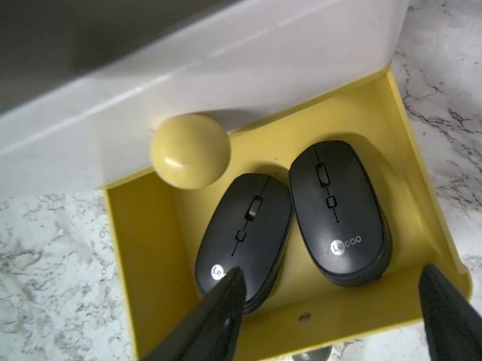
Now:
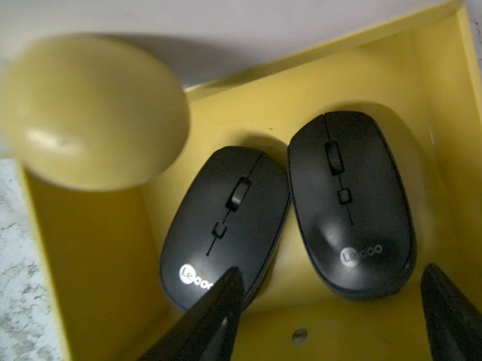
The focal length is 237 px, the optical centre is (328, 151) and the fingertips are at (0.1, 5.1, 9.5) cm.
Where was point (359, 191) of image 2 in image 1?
[342, 198]
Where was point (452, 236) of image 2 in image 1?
[422, 231]
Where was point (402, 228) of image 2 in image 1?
[374, 221]
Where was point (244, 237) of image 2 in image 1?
[260, 240]
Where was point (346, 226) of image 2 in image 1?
[334, 224]
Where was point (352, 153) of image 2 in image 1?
[335, 171]
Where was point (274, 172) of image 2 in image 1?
[280, 190]
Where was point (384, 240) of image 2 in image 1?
[362, 233]
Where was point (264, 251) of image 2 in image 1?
[275, 250]
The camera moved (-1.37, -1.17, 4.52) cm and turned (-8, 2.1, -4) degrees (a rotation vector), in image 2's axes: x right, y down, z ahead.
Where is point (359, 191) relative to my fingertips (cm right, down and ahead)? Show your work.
Match in image 1: (342, 198)
Lens distortion: small
With the camera's turn undone = (342, 198) rotated by (8, -2.1, 4) degrees = (331, 165)
Shift in x = 331 - 359 = -28 px
Pixels from centre = 331 - 328 = 3 px
Depth = (focal length × move right - pixels from centre × move ahead) / shift = (237 × (-1.37) - 3 × 4.52) / (-28) = (-324.69 - 13.56) / (-28) = -338.25 / (-28) = 12.1 cm
Right of the camera = (x - centre x) × depth / focal length = (359 - 328) × 12.1 / 237 = 1.6 cm
Down from the camera = (y - centre y) × depth / focal length = (191 - 151) × 12.1 / 237 = 2.0 cm
From the fingertips = (right, down, depth) - fingertips = (1.6, 2.0, 12.1) - (0.1, 5.1, 9.5) = (1.5, -3.1, 2.6) cm
Would closing now pinch that exact spot? no
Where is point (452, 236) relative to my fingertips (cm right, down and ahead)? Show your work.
Match in image 1: (422, 231)
Lens distortion: small
With the camera's turn undone = (422, 231) rotated by (8, -2.1, 4) degrees = (404, 200)
Shift in x = 404 - 452 = -48 px
Pixels from centre = 404 - 328 = 76 px
Depth = (focal length × move right - pixels from centre × move ahead) / shift = (237 × (-1.37) - 76 × 4.52) / (-48) = (-324.69 - 343.52) / (-48) = -668.21 / (-48) = 13.9 cm
Right of the camera ≈ 7.3 cm
Down from the camera ≈ 4.7 cm
From the fingertips = (right, down, depth) - fingertips = (7.3, 4.7, 13.9) - (0.1, 5.1, 9.5) = (7.2, -0.4, 4.4) cm
Would closing now pinch that exact spot? no
